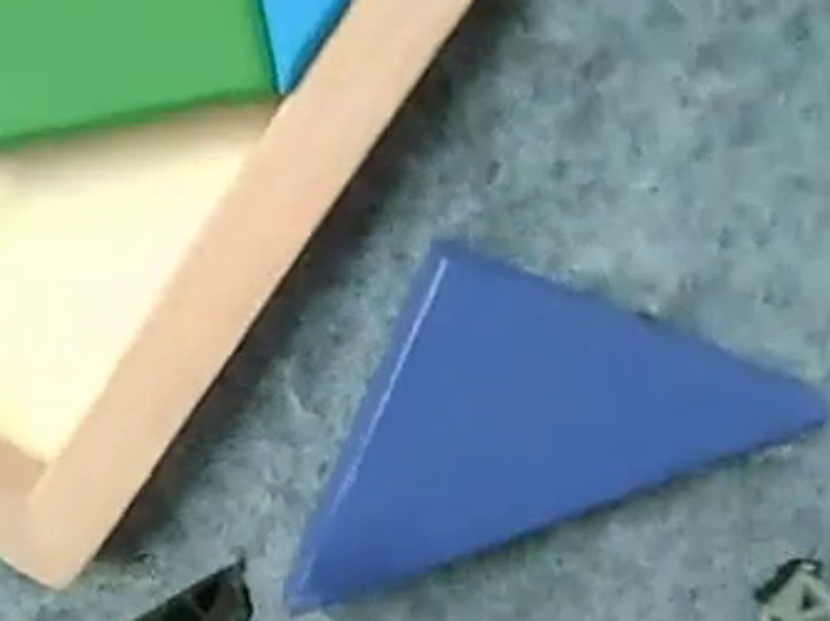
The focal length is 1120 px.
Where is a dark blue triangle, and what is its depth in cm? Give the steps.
Pixel: (535, 418)
Edges: (462, 243), (564, 520)
Apparent size = √((564 - 462)² + (520 - 243)²) = 295 px
Physical size ≈ 3.3 cm
Depth = focal length × physical size / apparent size = 1120 × 3.3 / 295 = 12.5 cm
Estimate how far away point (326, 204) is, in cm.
11.9
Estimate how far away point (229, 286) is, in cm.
12.2
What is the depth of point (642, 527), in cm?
13.7
